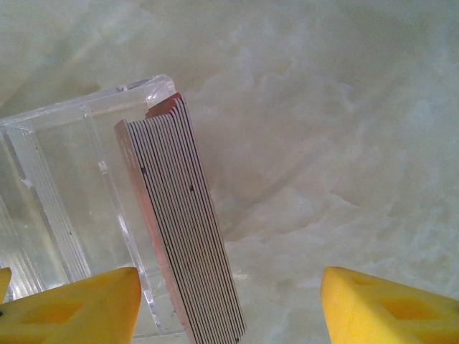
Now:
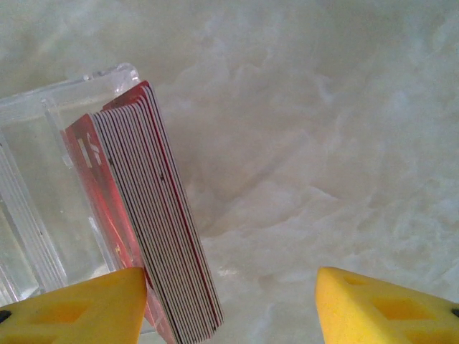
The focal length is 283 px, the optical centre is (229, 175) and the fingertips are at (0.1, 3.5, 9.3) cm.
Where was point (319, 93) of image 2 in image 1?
[342, 102]
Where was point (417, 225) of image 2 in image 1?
[437, 235]
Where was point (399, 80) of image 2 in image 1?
[423, 90]
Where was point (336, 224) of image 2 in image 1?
[355, 232]
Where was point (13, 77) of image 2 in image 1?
[49, 83]
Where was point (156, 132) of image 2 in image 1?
[187, 143]
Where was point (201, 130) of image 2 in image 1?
[224, 136]
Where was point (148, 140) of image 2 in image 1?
[179, 150]
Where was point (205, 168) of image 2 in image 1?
[227, 173]
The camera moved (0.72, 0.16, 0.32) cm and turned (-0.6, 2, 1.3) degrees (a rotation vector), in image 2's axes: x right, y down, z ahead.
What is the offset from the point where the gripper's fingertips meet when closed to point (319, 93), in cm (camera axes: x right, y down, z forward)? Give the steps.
In image 1: (342, 102)
Lens distortion: small
Without the rotation = (342, 102) rotated by (0.6, -2, -1.3) degrees = (329, 97)
Shift in x = 329 - 319 = 10 px
Pixels from centre = 329 - 229 = 100 px
Depth = (focal length * move right - pixels from centre * move ahead) / shift = (283 * 0.72 - 100 * 0.32) / 10 = (203.76 - 32) / 10 = 171.76 / 10 = 17.2 cm
Right of the camera = (x - centre x) * depth / focal length = (319 - 229) * 17.2 / 283 = 5.5 cm
Down from the camera = (y - centre y) * depth / focal length = (93 - 175) * 17.2 / 283 = -5.0 cm
From the fingertips = (right, down, depth) - fingertips = (5.5, -5.0, 17.2) - (0.1, 3.5, 9.3) = (5.4, -8.5, 7.9) cm
Between the fingers? no
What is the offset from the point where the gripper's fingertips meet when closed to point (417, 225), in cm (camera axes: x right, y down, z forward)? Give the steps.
In image 1: (437, 235)
Lens distortion: small
Without the rotation = (437, 235) rotated by (0.6, -2, -1.3) degrees = (423, 226)
Shift in x = 423 - 417 = 6 px, too small to triangulate
Depth: about 19.4 cm
Right of the camera = (x - centre x) * depth / focal length = (417 - 229) * 19.4 / 283 = 12.9 cm
Down from the camera = (y - centre y) * depth / focal length = (225 - 175) * 19.4 / 283 = 3.4 cm
From the fingertips = (right, down, depth) - fingertips = (12.9, 3.4, 19.4) - (0.1, 3.5, 9.3) = (12.8, -0.1, 10.1) cm
Between the fingers? no
